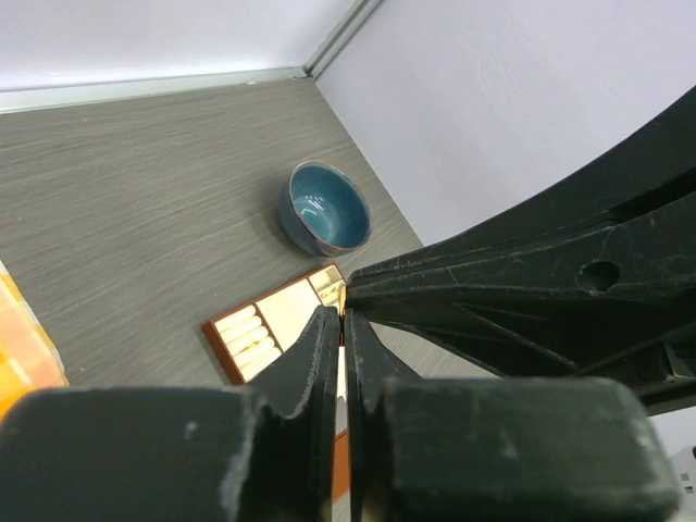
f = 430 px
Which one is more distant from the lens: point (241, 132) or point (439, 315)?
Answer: That's point (241, 132).
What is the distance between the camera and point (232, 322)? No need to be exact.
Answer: The depth is 0.47 metres.
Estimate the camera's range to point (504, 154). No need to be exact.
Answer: Roughly 0.71 metres from the viewpoint.
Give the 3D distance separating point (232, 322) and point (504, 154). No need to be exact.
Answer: Best guess: 0.52 metres.
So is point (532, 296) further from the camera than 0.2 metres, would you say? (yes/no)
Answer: no
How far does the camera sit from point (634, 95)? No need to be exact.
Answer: Estimated at 0.58 metres.
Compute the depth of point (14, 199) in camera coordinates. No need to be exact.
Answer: It's about 0.40 metres away.
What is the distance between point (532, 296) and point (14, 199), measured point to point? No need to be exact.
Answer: My estimate is 0.47 metres.
